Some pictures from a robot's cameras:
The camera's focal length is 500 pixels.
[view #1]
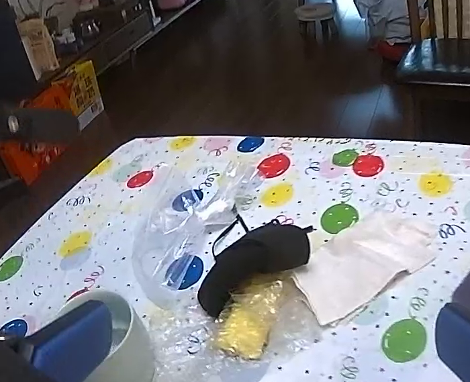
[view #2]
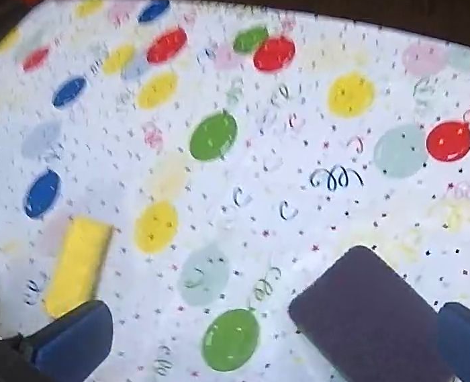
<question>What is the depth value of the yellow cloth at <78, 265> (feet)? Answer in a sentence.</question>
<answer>The range from the camera to the yellow cloth at <78, 265> is 1.3 ft.</answer>
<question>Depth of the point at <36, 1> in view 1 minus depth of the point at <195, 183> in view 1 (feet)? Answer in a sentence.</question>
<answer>Measured from the camera, the point at <36, 1> in view 1 sits behind the point at <195, 183> in view 1 by 7.1 ft.</answer>
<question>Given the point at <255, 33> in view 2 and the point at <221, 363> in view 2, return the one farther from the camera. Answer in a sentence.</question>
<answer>In terms of distance to the camera, between the point at <255, 33> in view 2 and the point at <221, 363> in view 2 the larger belongs to the point at <255, 33> in view 2.</answer>
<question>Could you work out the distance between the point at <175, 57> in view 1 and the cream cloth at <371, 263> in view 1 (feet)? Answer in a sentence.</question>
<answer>The point at <175, 57> in view 1 and the cream cloth at <371, 263> in view 1 are 10.1 ft apart.</answer>
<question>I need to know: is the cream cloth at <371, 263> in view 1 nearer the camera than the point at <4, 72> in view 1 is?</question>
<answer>Yep</answer>
